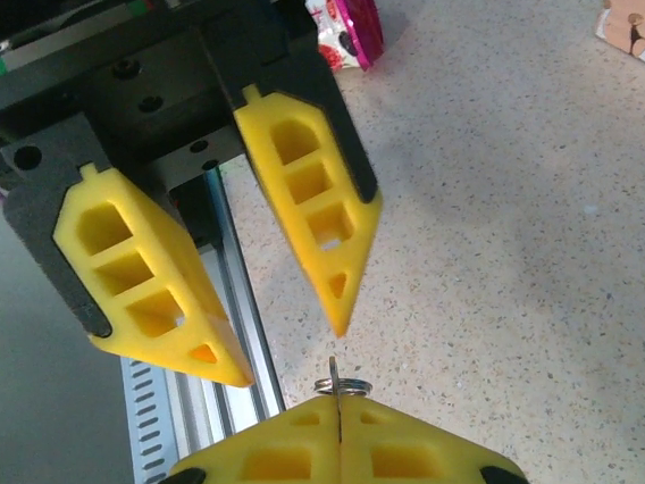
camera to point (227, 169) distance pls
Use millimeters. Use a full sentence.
Point (227, 169) is at a depth of 463 millimeters.
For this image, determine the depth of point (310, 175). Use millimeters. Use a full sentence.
Point (310, 175) is at a depth of 114 millimeters.
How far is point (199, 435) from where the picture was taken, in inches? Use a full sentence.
Point (199, 435) sits 13.7 inches from the camera.
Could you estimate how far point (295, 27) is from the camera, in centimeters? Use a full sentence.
Seen from the camera, point (295, 27) lies at a depth of 13.3 centimeters.
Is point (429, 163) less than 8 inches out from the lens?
No
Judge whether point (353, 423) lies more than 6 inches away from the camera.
No
